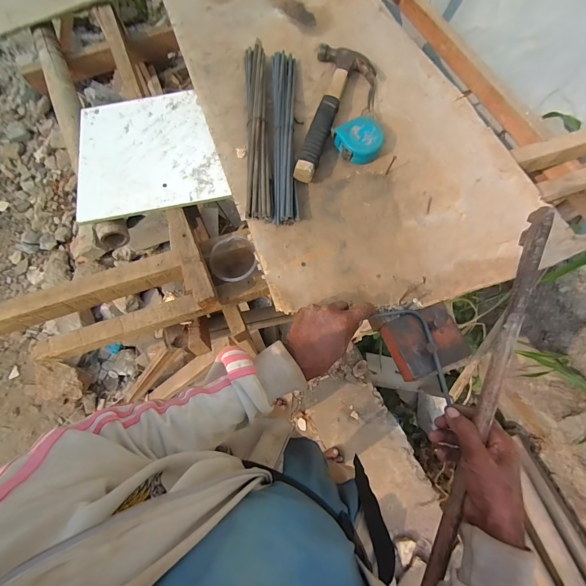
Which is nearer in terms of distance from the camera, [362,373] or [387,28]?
[387,28]

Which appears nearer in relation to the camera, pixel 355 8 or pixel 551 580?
pixel 355 8

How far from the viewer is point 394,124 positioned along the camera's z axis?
58.8cm

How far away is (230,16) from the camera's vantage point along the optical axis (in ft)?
2.362

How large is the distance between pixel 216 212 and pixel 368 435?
1.245 m

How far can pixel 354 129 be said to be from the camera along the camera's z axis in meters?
0.539

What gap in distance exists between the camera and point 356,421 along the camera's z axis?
132.1 centimetres

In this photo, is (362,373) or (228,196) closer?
(228,196)

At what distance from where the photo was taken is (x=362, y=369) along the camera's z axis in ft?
4.547

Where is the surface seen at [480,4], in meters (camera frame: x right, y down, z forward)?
(0.636, -0.975, 1.021)

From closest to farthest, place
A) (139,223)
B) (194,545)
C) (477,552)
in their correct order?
(194,545)
(477,552)
(139,223)

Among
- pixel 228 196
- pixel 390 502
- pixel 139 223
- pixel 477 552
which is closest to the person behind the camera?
pixel 477 552

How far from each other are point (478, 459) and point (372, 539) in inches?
8.18

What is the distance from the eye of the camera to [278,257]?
50.7cm

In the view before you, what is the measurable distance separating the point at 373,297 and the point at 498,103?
0.727m

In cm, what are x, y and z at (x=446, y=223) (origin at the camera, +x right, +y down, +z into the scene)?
(26.1, -11.7, 51.3)

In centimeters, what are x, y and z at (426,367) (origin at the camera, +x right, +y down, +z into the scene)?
(19.4, 10.9, 44.0)

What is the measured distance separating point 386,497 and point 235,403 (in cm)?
115.8

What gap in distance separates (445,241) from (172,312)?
1.605 feet

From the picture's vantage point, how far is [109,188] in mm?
567

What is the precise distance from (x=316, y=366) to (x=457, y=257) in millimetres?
302

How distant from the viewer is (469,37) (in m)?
1.090

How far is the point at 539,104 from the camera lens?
0.979 metres
